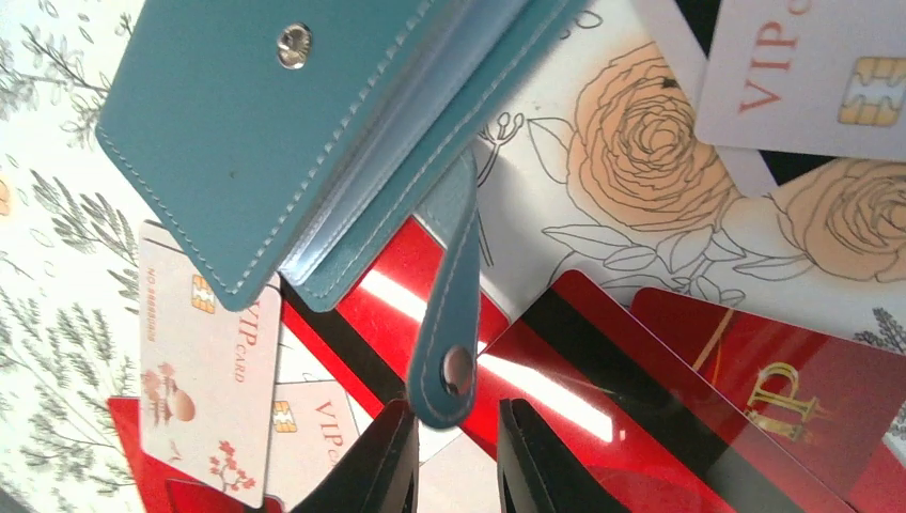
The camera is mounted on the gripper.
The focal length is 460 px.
The remaining forward travel before the fingers are even with the pale VIP card seen at (208, 346) is 4.7 cm.
The remaining forward travel before the fingers are even with the card holder seen at (297, 111) is 2.0 cm.
The horizontal and vertical correction to target the card holder seen at (297, 111) is 3.3 cm to the left and 6.0 cm up.
The Euclidean distance from the gripper fingertips to the red card seen at (816, 385) is 7.4 cm.
To be in line with the pale VIP card seen at (208, 346), the fingertips should slide 8.3 cm to the left.
